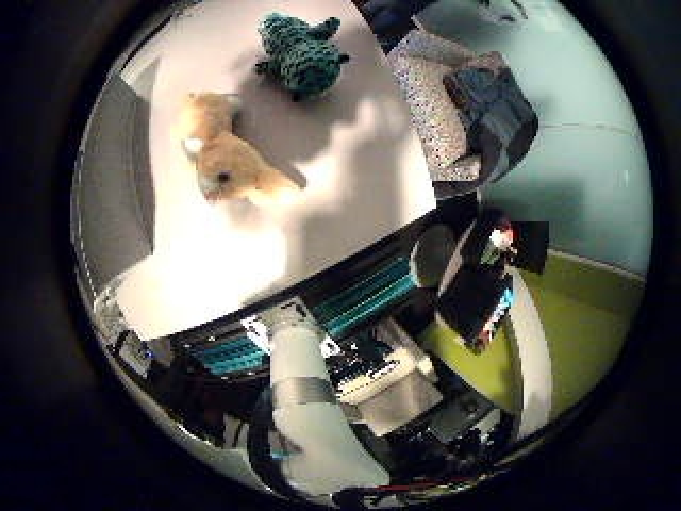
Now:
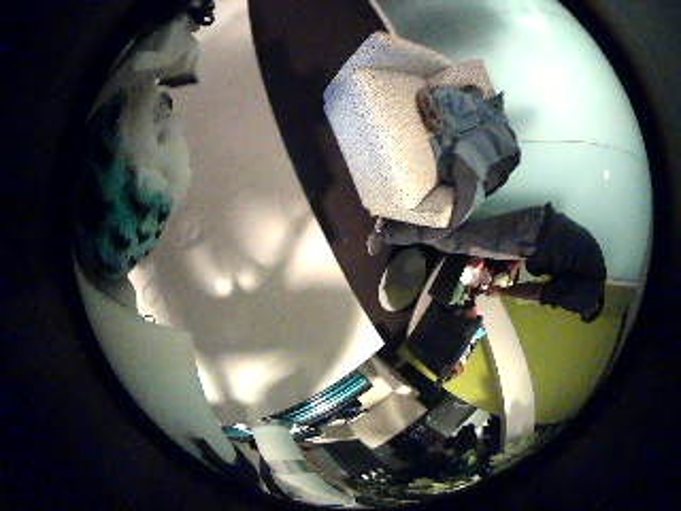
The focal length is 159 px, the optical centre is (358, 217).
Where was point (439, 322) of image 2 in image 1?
[470, 282]
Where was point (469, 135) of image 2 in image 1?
[491, 107]
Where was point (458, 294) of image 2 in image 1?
[488, 255]
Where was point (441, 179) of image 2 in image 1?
[470, 146]
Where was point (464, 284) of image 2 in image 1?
[494, 245]
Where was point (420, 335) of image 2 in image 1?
[451, 295]
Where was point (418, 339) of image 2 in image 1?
[448, 300]
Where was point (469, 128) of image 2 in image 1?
[490, 101]
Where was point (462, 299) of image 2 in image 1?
[492, 259]
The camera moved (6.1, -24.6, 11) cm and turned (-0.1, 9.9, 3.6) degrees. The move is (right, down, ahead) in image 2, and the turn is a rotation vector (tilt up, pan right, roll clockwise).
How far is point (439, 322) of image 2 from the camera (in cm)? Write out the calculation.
Same point in image 1: (470, 282)
Lens distortion: too large to triangulate
Depth by eye ≈ 69.2 cm
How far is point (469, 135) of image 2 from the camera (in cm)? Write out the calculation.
Same point in image 1: (491, 107)
Lens distortion: too large to triangulate
Depth by eye ≈ 65.2 cm
